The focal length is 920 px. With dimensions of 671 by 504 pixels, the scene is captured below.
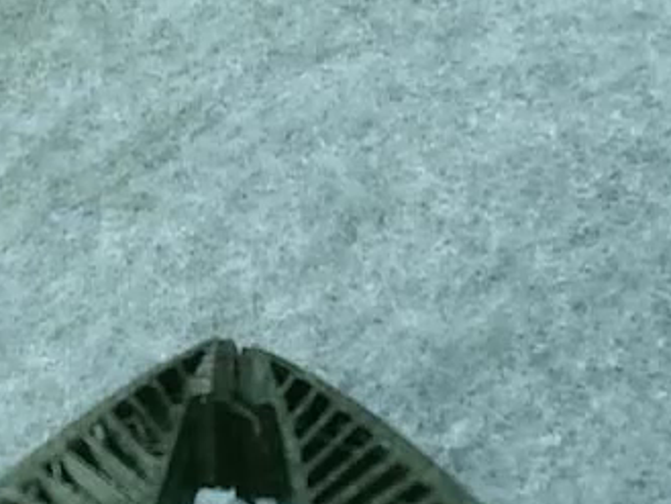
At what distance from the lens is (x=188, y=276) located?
179 millimetres

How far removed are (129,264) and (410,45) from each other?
2.89 inches

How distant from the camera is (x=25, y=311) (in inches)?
7.23

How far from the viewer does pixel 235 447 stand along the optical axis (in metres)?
0.12

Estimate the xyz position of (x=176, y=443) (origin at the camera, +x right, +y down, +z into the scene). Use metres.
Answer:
(-0.018, 0.022, 0.105)

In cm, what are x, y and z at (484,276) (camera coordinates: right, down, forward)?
(2.7, 0.4, 16.9)

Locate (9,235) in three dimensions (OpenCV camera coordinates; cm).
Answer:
(-6.9, -0.3, 19.2)

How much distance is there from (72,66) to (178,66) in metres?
0.03

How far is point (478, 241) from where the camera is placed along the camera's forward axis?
0.562 ft

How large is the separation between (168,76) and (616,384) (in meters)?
0.11

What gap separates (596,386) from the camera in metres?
0.16

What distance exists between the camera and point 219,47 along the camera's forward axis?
0.20 meters

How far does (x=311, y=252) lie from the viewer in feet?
0.58

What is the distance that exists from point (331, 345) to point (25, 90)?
0.314 ft

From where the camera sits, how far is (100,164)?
194 mm

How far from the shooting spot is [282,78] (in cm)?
19.4

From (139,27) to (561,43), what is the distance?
0.09 meters

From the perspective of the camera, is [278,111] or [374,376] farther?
[278,111]

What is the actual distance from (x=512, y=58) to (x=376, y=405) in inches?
2.93

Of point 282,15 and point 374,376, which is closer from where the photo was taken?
point 374,376
